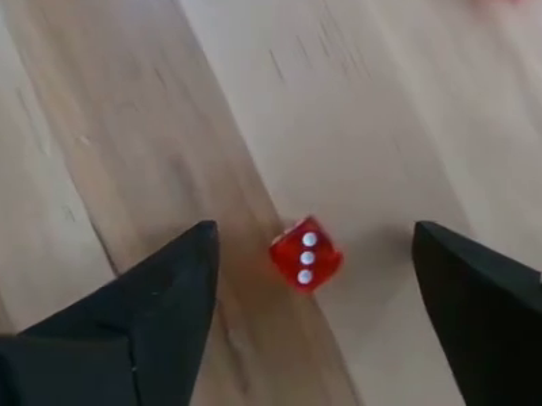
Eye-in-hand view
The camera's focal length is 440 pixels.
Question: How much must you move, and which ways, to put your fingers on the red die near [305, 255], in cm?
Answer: left: 0.5 centimeters, down: 0.0 centimeters, back: 0.7 centimeters

